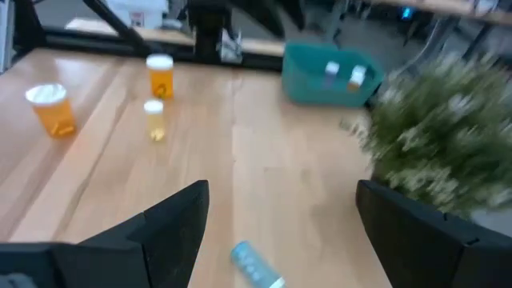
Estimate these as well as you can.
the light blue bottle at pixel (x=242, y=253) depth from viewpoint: 28cm
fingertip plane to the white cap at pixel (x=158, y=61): 39cm
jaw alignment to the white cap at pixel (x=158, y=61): 19cm to the left / 4cm up
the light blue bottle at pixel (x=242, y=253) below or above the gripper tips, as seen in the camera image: below
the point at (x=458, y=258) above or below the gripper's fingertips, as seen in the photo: below
